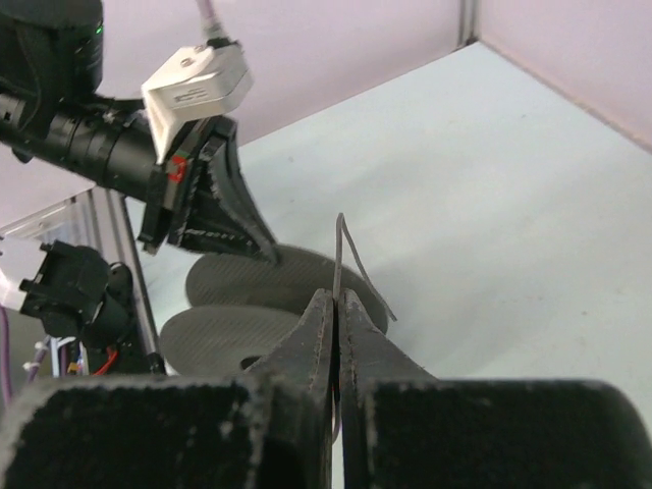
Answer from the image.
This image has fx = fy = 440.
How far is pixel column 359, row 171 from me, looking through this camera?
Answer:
Around 0.676 meters.
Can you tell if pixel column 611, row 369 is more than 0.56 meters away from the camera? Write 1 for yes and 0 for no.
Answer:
0
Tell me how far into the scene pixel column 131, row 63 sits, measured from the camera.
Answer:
Approximately 0.658 meters.
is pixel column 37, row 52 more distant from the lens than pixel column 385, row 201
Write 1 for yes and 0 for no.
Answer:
0
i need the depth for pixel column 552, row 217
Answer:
Estimated at 0.560 meters.
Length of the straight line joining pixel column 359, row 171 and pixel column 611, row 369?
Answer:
About 0.416 meters, straight-line.
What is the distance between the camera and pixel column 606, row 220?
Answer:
Its depth is about 0.541 meters.
